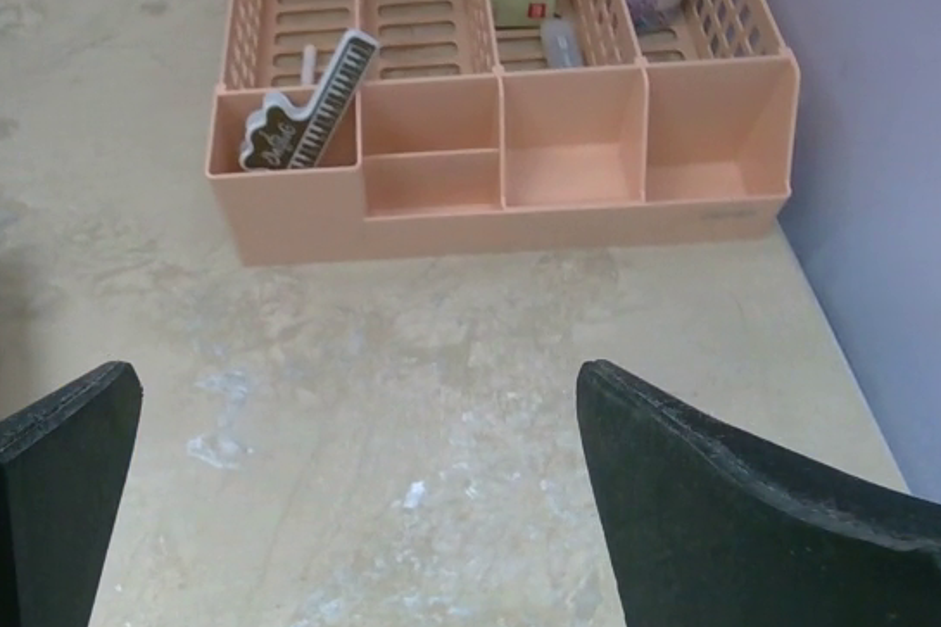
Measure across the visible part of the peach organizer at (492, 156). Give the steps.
Physical size ≈ 32.8 cm
Edges: (225, 68), (796, 68)
Apparent size = 796 - 225 = 571 px
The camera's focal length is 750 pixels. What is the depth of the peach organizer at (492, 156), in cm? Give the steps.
Distance = focal length × physical size / apparent size = 750 × 32.8 / 571 = 43.1 cm
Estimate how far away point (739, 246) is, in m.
0.458
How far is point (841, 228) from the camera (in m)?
0.439
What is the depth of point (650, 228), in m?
0.446
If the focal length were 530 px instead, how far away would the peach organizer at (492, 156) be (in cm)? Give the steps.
Distance = focal length × physical size / apparent size = 530 × 32.8 / 571 = 30.4 cm
